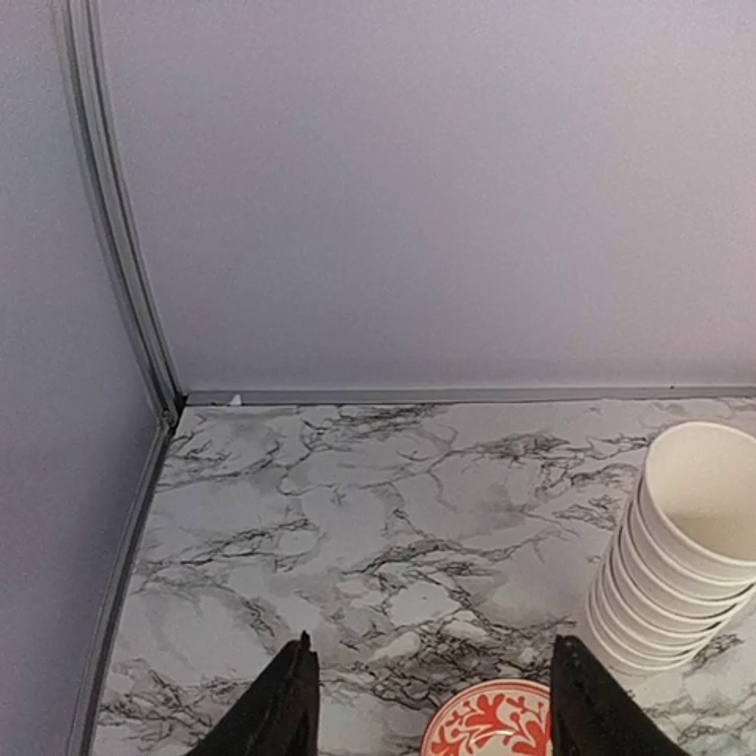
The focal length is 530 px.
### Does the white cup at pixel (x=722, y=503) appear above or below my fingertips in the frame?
Above.

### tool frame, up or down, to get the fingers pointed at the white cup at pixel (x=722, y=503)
Down.

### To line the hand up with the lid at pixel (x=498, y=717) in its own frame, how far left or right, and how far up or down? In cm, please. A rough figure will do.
Right 5cm; down 26cm.

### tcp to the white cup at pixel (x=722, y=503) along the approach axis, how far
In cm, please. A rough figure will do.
16cm.

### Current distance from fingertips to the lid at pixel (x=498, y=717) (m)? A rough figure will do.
0.30m.

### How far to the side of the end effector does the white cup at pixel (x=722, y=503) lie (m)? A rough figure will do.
Right 0.17m.

